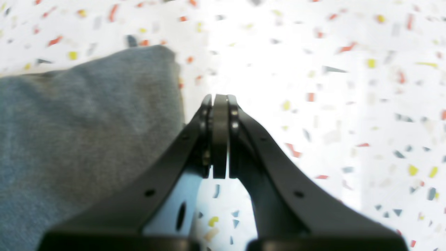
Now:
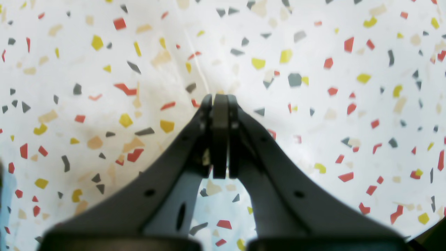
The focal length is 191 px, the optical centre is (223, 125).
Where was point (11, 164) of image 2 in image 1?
hidden
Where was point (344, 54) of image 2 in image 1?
out of view
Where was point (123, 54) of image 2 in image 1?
[303, 123]
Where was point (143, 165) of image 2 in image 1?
hidden
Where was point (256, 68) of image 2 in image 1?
[409, 176]
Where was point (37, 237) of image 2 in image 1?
hidden
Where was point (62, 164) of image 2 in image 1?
[216, 190]
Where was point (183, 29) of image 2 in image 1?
[360, 122]
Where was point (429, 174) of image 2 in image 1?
out of view
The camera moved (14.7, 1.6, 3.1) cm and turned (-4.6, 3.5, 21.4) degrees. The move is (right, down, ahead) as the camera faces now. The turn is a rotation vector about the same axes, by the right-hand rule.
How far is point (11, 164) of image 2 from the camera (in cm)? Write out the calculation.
Match in image 1: hidden, so can't triangulate
Depth by eye ~ 16.7 cm
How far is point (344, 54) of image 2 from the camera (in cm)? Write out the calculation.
Match in image 1: out of view, so can't triangulate
Depth by eye ~ 17.0 cm
